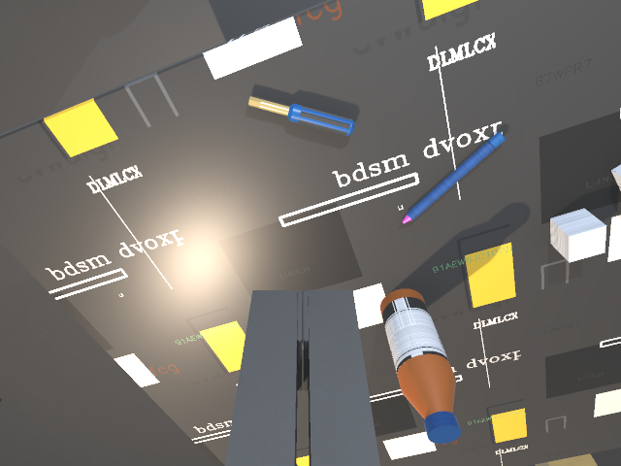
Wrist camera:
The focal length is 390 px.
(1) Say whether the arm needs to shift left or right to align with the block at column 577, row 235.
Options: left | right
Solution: right
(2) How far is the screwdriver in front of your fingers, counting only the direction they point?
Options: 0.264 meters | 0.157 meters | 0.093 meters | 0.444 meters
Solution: 0.264 meters
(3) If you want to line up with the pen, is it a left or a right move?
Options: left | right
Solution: right
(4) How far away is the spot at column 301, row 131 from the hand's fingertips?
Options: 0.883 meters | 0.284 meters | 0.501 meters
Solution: 0.284 meters
